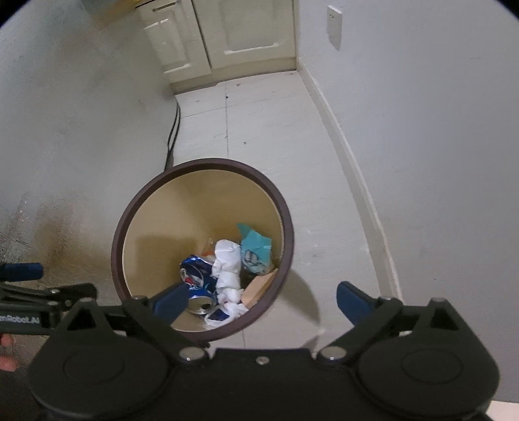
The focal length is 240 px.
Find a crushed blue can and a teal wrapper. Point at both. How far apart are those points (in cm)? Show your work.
Crushed blue can: pixel (198, 285), depth ≈ 41.7 cm
Teal wrapper: pixel (255, 249), depth ≈ 41.6 cm
Offset across the image ≈ 12.4 cm
Depth offset = 41.7 − 41.6 = 0.1 cm
Straight-line distance = √(offset across the image² + depth offset²) = √(12.4² + 0.1²) = 12.4 cm
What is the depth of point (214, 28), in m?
0.64
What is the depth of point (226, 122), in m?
0.75
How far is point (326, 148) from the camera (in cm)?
65.4
